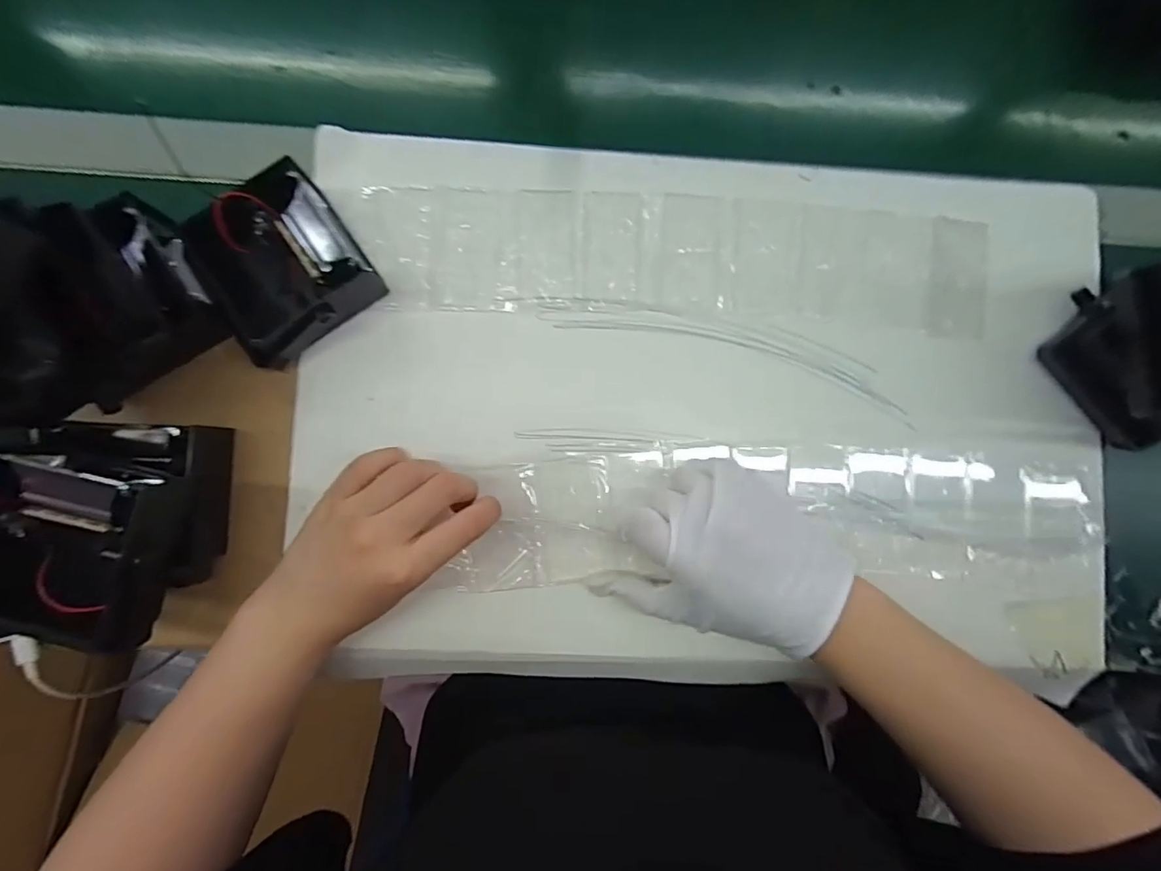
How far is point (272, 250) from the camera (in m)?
0.303
